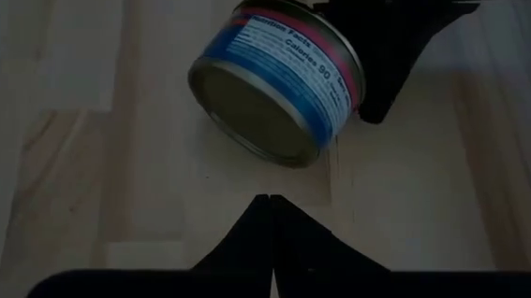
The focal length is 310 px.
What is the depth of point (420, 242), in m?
0.192
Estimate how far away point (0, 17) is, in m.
0.193
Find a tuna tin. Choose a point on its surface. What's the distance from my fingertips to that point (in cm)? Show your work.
Where the fingertips would meet: at (272, 205), depth ≈ 10.9 cm
Tuna tin: at (276, 81), depth ≈ 12.1 cm
Forward = object depth - fingertip depth = 12.1 - 10.9 = 1.2 cm
Right of the fingertips ≈ 0.3 cm
Down from the fingertips ≈ -4.7 cm
Total distance = sqrt(forward^2 + right^2 + down^2) = sqrt(1.2^2 + 0.3^2 + (-4.7)^2) = 4.9 cm
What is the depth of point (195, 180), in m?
0.181
